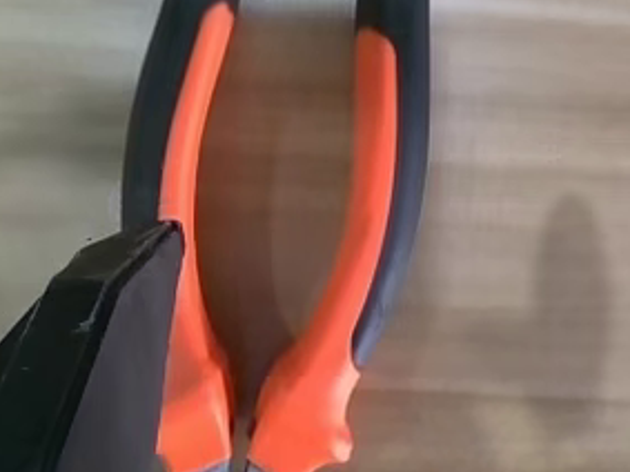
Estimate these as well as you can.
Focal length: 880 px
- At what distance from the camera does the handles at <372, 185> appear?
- About 6 inches
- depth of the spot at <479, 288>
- About 7 inches
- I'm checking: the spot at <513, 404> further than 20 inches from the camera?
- No
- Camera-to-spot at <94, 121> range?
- About 7 inches
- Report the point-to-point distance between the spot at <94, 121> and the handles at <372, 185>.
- About 2 inches
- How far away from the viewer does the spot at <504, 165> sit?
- About 7 inches
